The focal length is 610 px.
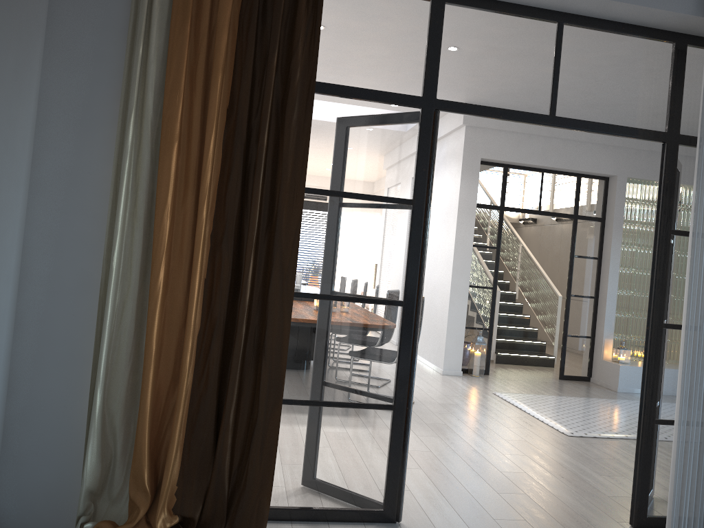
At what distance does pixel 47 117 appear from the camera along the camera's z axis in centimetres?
258

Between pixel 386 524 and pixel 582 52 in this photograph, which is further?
pixel 582 52

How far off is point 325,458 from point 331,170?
1.42m

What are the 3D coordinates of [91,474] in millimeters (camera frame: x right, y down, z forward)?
(-1063, 926, 2490)

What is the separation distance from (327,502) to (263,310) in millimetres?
1096

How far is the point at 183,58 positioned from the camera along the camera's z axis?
259cm

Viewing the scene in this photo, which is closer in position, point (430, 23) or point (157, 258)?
point (157, 258)

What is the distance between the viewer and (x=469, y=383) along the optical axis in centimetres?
702

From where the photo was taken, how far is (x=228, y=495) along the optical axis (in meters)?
2.53

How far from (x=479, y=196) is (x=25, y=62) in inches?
240

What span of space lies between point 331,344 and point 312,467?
0.61 m

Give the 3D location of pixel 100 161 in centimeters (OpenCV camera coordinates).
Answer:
(-108, -37, 262)

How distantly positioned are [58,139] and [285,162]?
3.17 ft

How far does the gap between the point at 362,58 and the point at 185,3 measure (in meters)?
0.89

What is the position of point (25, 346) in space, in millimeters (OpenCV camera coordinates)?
(-1373, 413, 2565)

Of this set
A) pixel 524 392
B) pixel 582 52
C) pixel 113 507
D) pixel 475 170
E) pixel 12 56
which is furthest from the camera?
pixel 475 170

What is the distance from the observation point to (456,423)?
5147mm

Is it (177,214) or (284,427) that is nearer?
(177,214)

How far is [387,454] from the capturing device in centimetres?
306

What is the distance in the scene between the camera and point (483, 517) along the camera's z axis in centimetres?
324

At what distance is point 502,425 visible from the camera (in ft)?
17.2

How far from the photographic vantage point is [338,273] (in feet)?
9.90

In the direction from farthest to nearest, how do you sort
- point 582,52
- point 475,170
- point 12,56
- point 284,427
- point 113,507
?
point 475,170
point 582,52
point 284,427
point 113,507
point 12,56
